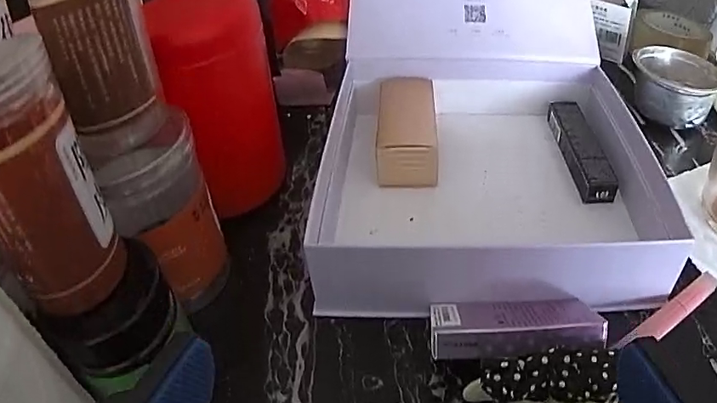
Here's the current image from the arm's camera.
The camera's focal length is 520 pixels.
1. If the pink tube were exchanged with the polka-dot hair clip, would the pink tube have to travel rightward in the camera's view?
no
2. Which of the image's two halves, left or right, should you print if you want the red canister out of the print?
right
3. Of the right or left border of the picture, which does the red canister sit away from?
right
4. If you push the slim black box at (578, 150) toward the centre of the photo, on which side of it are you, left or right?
right
